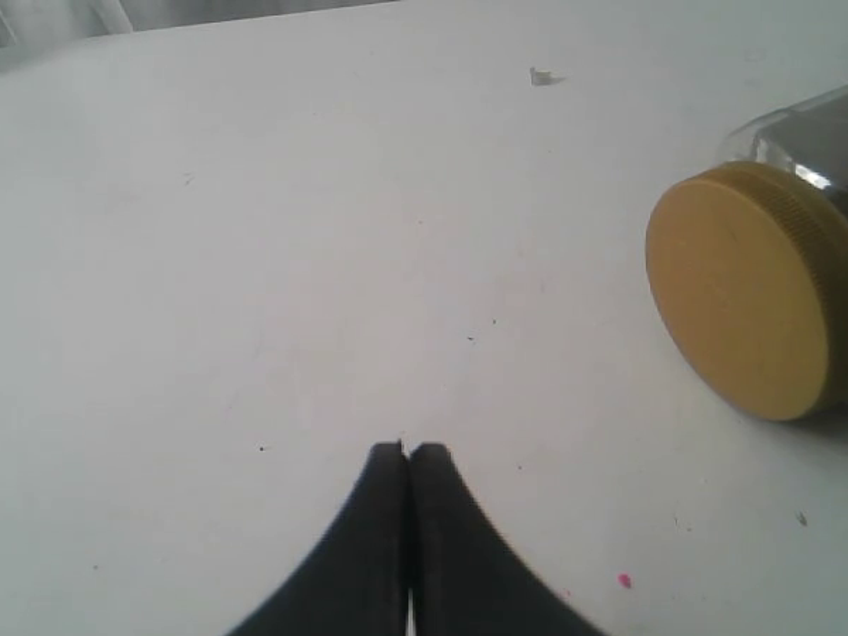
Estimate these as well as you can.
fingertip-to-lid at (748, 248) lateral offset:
Right 110 mm.
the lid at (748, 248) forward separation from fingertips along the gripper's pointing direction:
117 mm.
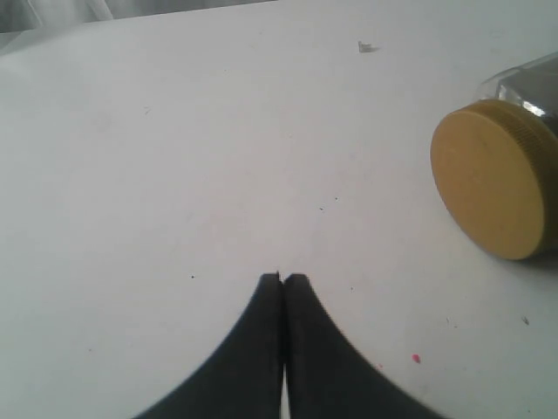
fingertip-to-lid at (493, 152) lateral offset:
Right 110 mm.
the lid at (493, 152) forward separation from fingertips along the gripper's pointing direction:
117 mm.
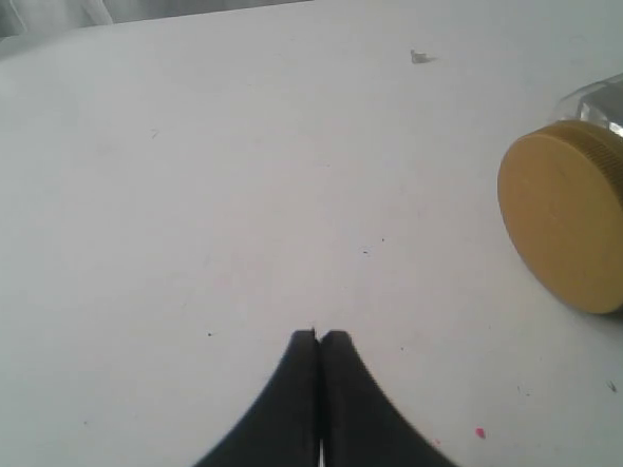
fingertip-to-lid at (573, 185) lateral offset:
Right 110 mm.
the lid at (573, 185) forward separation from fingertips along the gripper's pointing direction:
117 mm.
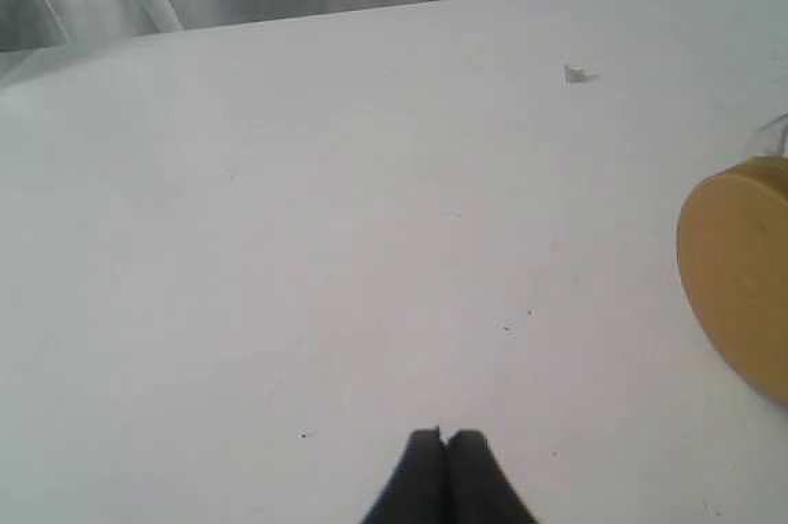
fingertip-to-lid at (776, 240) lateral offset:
Right 111 mm.
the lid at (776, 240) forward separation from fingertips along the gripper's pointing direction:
117 mm.
